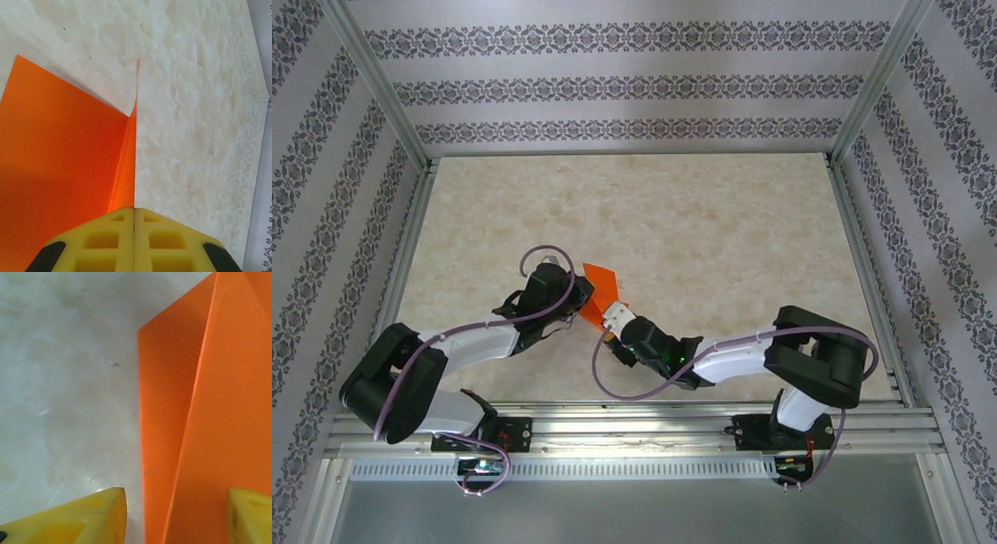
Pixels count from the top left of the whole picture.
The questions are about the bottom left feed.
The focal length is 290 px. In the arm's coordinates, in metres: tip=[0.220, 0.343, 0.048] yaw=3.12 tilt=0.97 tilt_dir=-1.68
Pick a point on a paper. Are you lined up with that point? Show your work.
Paper: at (248, 398)
Spot straight below the gripper: (166, 516)
Error right in the image ≈ 0.023 m
Error up in the image ≈ 0.034 m
Image right, in the arm's axes = (cos(yaw), sin(yaw)) = (cos(3.12), sin(3.12)) = (-1.000, 0.022)
Image up, in the arm's axes = (-sin(yaw), cos(yaw)) = (-0.022, -1.000)
Move = error right · image right + error up · image up = 0.023 · (-1.000, 0.022) + 0.034 · (-0.022, -1.000) = (-0.024, -0.033) m
Target = tip + move = (0.220, 0.343) + (-0.024, -0.033) = (0.196, 0.310) m
Distance to move = √((-0.024)² + (-0.033)²) = 0.041 m
Lined up (within 0.02 m)? 0.041 ≥ 0.02, so no
